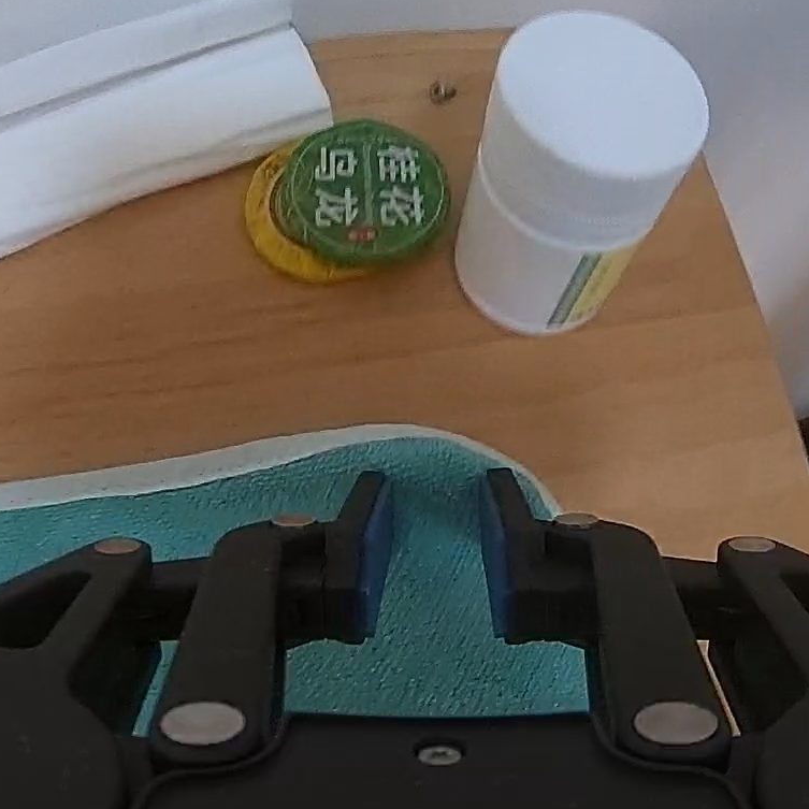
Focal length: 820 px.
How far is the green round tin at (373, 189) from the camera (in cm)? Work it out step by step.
Real size: about 4.4 cm
Opposite edges: (276, 231), (440, 162)
Size in pixels = sqrt((440 - 276)^2 + (231 - 162)^2) = 178 px
Distance = focal length * real size / size in pixels = 820 * 4.4 / 178 = 20.3 cm
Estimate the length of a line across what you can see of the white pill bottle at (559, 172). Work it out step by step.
Real size: about 3.8 cm
Opposite edges: (478, 152), (668, 200)
Size in pixels = sqrt((668 - 478)^2 + (200 - 152)^2) = 196 px
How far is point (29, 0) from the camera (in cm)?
19.0
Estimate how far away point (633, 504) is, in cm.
18.1
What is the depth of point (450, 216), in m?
0.208
